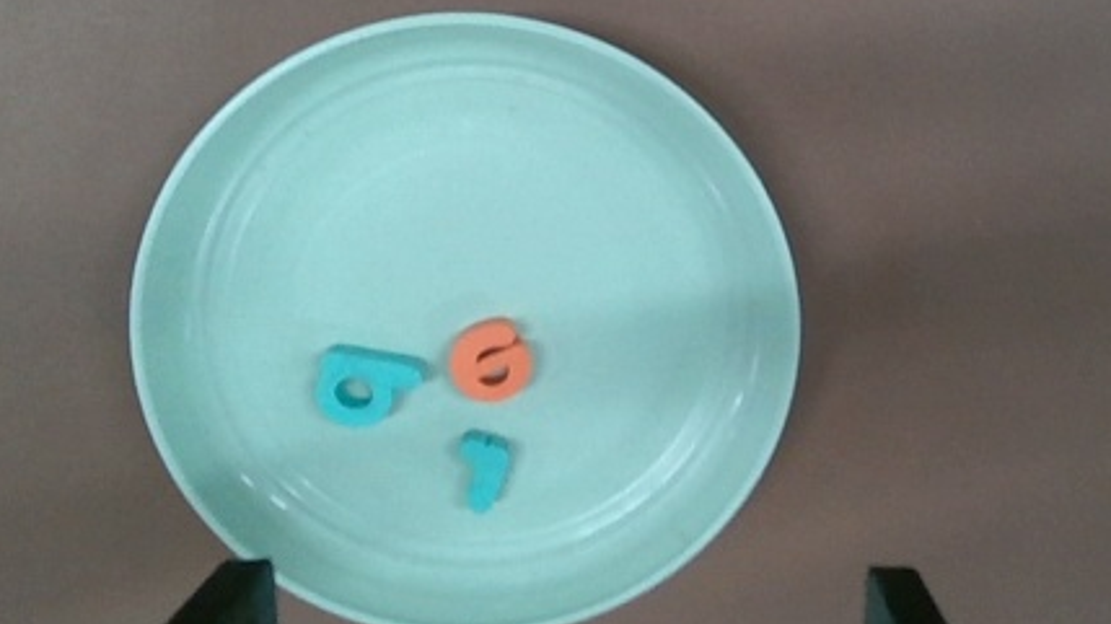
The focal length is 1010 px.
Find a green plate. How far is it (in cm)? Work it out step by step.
Pixel: (589, 117)
Edges: (130, 326), (801, 326)
Apparent span = 801 − 130 = 671 px
Actual span ≈ 19.8 cm
Depth = focal length × actual span ÷ apparent span = 1010 × 19.8 ÷ 671 = 29.8 cm
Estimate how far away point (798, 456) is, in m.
0.347
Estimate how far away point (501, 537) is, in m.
0.336
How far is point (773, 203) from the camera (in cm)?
29.8
